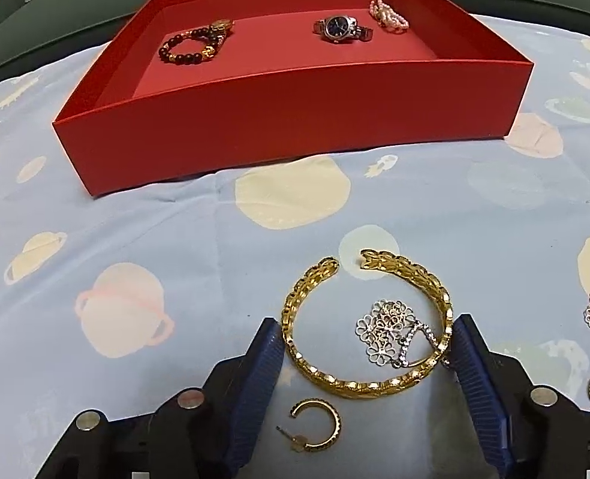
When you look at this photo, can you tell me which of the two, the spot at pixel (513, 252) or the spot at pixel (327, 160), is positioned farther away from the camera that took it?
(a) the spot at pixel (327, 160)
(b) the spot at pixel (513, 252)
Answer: a
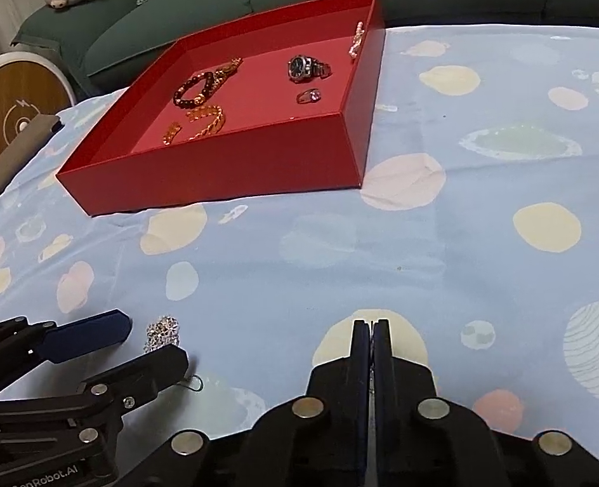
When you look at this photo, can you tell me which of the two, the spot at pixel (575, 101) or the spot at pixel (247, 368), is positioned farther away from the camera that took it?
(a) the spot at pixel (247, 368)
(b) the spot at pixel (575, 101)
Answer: b
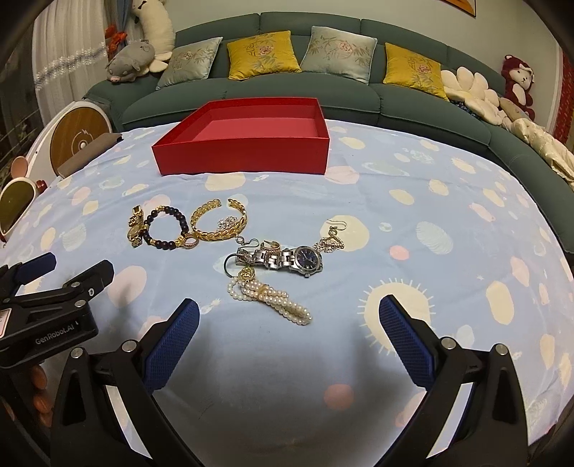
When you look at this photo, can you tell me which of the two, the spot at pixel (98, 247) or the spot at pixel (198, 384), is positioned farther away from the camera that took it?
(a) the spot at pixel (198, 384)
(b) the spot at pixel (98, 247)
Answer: b
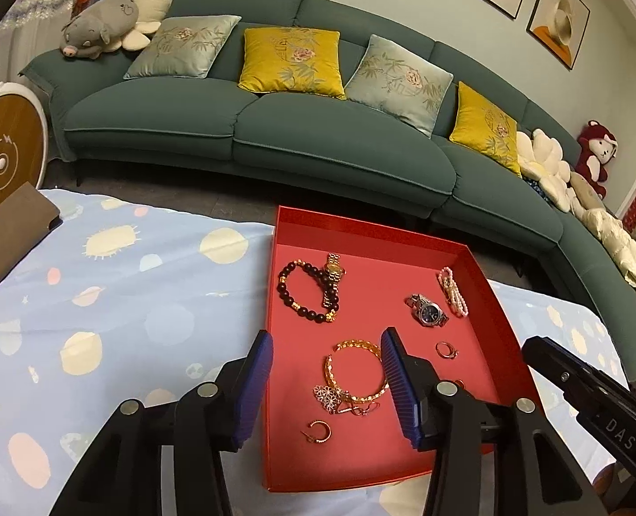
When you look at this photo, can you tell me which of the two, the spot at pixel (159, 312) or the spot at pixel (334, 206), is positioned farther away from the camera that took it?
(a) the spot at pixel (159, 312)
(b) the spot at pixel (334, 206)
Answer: b
